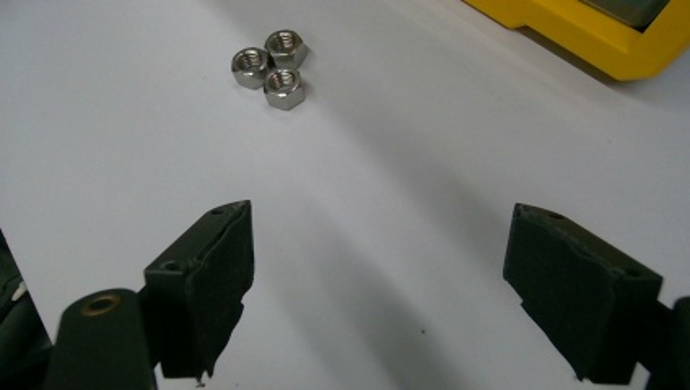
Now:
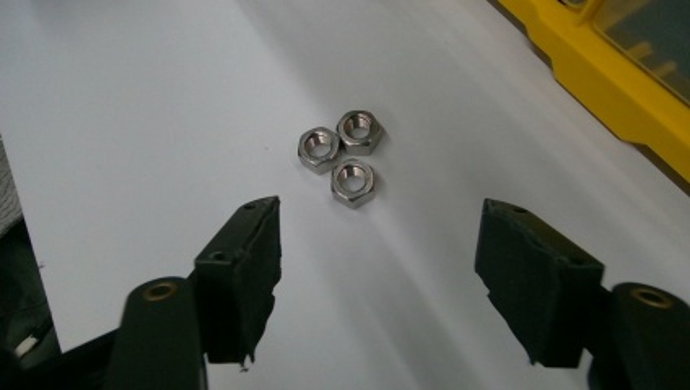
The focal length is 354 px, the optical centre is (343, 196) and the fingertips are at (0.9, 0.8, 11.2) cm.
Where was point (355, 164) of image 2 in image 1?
[283, 70]
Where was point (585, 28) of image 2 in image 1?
out of view
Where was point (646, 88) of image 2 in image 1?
out of view
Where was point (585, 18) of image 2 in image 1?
out of view
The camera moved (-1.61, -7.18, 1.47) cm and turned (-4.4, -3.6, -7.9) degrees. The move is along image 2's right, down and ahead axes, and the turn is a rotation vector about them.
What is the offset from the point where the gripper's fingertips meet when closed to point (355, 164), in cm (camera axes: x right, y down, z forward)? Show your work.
Match in image 1: (283, 70)
Lens distortion: small
Without the rotation = (283, 70) rotated by (4.4, 3.6, 7.9) degrees = (324, 34)
Disparity in y = 34 - 164 = -130 px
Pixels from centre = 34 - 196 = -162 px
Depth = (focal length × move down - pixels from centre × move ahead) / disparity = (354 × (-7.18) - (-162) × 1.47) / (-130) = (-2541.72 - (-238.14)) / (-130) = -2303.58 / (-130) = 17.7 cm
Right of the camera = (x - centre x) × depth / focal length = (355 - 343) × 17.7 / 354 = 0.6 cm
Down from the camera = (y - centre y) × depth / focal length = (164 - 196) × 17.7 / 354 = -1.6 cm
From the fingertips = (right, down, depth) - fingertips = (0.6, -1.6, 17.7) - (0.9, 0.8, 11.2) = (-0.3, -2.4, 6.5) cm
Would closing now pinch that exact spot? no
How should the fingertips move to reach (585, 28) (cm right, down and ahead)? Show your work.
Match in image 1: out of view, so can't triangulate
Depth by eye ≈ 18.4 cm
Right of the camera = (x - centre x) × depth / focal length = (585 - 343) × 18.4 / 354 = 12.6 cm
Down from the camera = (y - centre y) × depth / focal length = (28 - 196) × 18.4 / 354 = -8.7 cm
From the fingertips = (right, down, depth) - fingertips = (12.6, -8.7, 18.4) - (0.9, 0.8, 11.2) = (11.7, -9.5, 7.2) cm
Would closing now pinch that exact spot? no
